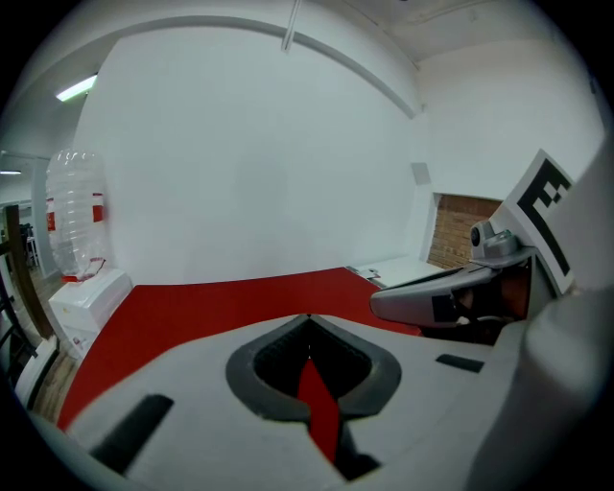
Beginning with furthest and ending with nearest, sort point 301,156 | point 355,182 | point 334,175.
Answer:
point 355,182
point 334,175
point 301,156

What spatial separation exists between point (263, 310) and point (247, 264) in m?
0.246

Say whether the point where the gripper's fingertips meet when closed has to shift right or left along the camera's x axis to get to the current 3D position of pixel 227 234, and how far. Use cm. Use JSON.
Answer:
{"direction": "left", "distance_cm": 34.2}

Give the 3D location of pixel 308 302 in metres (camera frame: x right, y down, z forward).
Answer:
(0.004, 0.228, 0.554)

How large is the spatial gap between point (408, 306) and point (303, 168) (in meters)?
0.696

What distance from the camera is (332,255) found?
2.861ft

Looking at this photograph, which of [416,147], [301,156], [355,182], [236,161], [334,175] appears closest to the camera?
[236,161]

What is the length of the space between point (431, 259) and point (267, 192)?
170.9 centimetres

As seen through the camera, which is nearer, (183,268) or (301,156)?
(183,268)

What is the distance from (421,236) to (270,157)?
1448 mm

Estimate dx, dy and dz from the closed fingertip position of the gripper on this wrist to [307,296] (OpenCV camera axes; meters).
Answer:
(-0.008, 0.164, 0.480)

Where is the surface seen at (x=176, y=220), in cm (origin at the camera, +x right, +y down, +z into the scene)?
(-51.1, -9.9, 44.6)

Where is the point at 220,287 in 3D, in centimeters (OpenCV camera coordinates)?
(-37.7, 18.1, 55.8)

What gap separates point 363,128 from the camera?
0.735 m

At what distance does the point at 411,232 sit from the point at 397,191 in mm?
494

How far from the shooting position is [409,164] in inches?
41.75

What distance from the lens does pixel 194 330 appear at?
33.1cm

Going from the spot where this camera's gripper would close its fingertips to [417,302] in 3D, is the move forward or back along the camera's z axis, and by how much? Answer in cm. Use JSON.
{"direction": "back", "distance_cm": 2.5}

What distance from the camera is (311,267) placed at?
82.0 centimetres

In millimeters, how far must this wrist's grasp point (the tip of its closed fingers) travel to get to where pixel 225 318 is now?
445

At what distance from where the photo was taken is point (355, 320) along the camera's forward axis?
1.533 ft

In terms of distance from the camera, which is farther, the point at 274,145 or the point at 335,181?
the point at 335,181

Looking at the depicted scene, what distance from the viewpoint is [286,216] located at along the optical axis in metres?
0.669

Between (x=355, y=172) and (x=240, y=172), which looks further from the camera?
(x=355, y=172)

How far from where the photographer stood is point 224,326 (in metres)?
0.375

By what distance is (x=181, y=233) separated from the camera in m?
0.469
